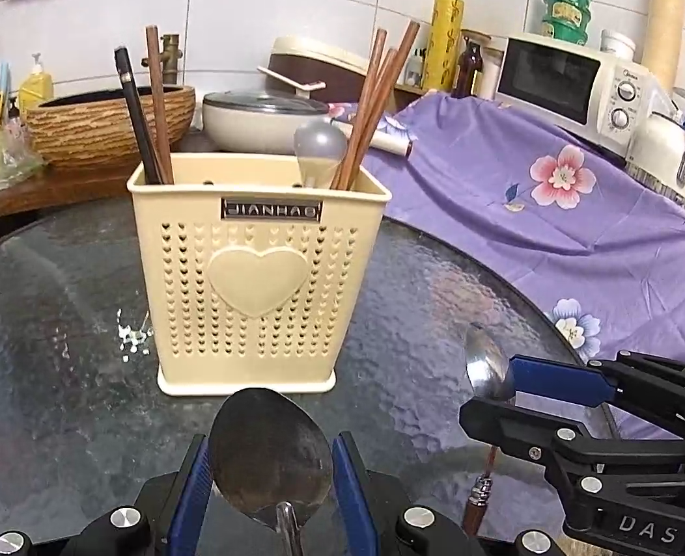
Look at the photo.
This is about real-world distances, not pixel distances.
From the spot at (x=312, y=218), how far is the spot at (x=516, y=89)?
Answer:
1.048 meters
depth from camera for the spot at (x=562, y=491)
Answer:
0.100 meters
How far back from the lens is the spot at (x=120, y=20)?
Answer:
0.801 meters
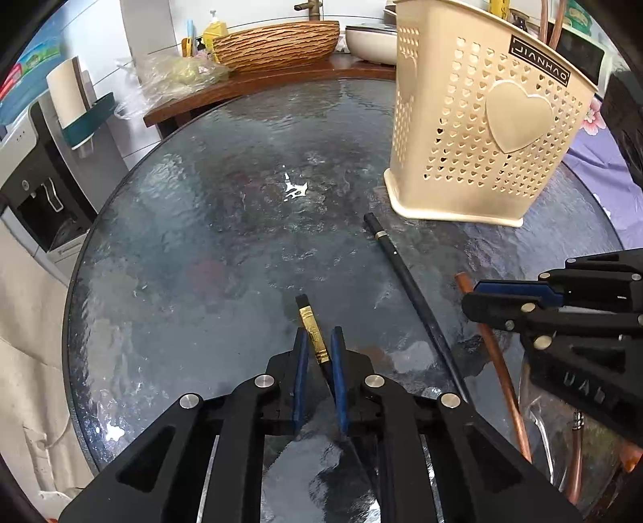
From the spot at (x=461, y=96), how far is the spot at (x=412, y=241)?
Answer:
0.104 meters
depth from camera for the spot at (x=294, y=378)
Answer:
0.082 meters
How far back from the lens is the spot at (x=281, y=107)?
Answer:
0.314 meters
